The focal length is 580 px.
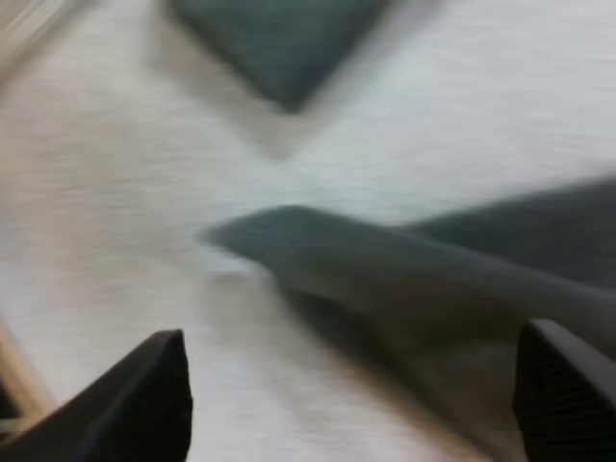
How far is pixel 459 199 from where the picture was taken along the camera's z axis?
31.4 cm

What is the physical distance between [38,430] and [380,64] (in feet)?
0.996

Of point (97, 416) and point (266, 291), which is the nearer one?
point (97, 416)

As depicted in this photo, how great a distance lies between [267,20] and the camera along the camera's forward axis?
0.337 metres

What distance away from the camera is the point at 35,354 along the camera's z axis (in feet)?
1.146

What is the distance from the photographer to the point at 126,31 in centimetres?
38.5

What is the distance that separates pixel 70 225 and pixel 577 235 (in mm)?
289

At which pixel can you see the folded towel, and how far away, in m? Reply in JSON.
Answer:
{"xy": [280, 38], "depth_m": 0.338}

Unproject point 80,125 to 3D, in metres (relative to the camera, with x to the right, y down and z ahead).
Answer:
(-0.150, -0.073, 0.377)

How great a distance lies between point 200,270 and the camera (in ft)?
1.126

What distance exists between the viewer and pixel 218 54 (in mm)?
350

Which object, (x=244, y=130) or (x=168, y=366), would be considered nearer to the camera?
(x=168, y=366)

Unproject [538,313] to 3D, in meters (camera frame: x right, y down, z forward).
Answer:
(0.103, 0.034, 0.271)

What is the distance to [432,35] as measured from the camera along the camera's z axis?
338 millimetres

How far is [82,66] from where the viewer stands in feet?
1.270

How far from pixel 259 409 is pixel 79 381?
0.107 m

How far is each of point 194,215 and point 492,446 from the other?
0.205 metres
